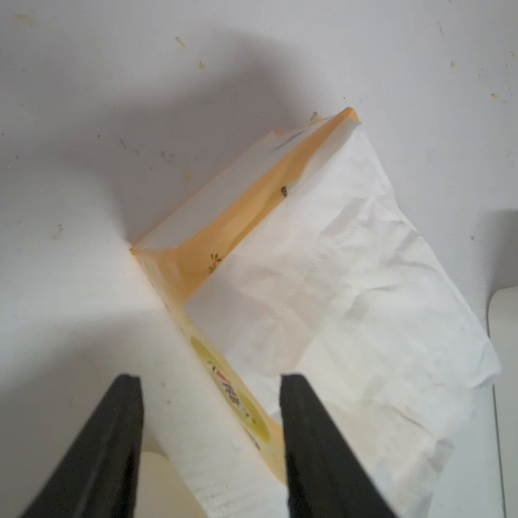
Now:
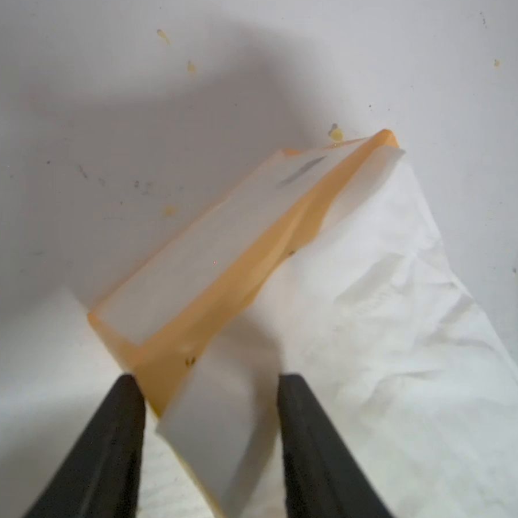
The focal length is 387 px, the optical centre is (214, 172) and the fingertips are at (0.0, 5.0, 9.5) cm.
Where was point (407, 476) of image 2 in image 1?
[375, 363]
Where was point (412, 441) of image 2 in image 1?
[380, 338]
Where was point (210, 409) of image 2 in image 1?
[229, 305]
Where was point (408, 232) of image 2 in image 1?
[367, 182]
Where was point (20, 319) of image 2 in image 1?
[81, 250]
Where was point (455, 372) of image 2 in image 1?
[409, 287]
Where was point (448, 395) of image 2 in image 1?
[405, 305]
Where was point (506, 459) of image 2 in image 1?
[449, 354]
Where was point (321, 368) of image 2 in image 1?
[315, 286]
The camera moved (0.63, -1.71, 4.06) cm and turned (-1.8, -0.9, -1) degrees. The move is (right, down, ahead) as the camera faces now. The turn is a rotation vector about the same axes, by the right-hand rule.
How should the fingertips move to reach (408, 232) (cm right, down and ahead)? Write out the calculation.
Match in image 1: (367, 182)
Lens distortion: small
Without the rotation = (367, 182) rotated by (1.8, 0.9, 1) degrees = (374, 173)
Disparity in y = 173 - 232 = -59 px
Pixels from centre = 173 - 172 = 1 px
Depth = (focal length · move down - pixels from centre · move ahead) / disparity = (387 · (-1.71) - 1 · 4.06) / (-59) = (-661.77 - 4.06) / (-59) = -665.83 / (-59) = 11.3 cm
Right of the camera = (x - centre x) · depth / focal length = (408 - 214) · 11.3 / 387 = 5.7 cm
Down from the camera = (y - centre y) · depth / focal length = (232 - 172) · 11.3 / 387 = 1.8 cm
Offset = (right, down, depth) - fingertips = (5.7, 1.8, 11.3) - (0.0, 5.0, 9.5) = (5.7, -3.2, 1.8) cm
Between the fingers? no
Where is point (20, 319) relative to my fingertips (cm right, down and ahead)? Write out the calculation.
Match in image 1: (81, 250)
Lens distortion: small
Without the rotation = (81, 250) rotated by (1.8, 0.9, 1) degrees = (87, 235)
Disparity in y = 235 - 319 = -84 px
Pixels from centre = 235 - 172 = 63 px
Depth = (focal length · move down - pixels from centre · move ahead) / disparity = (387 · (-1.71) - 63 · 4.06) / (-84) = (-661.77 - 255.78) / (-84) = -917.55 / (-84) = 10.9 cm
Right of the camera ≈ -5.5 cm
Down from the camera ≈ 3.9 cm
Offset = (right, down, depth) - fingertips = (-5.5, 3.9, 10.9) - (0.0, 5.0, 9.5) = (-5.5, -1.1, 1.4) cm
Between the fingers? no
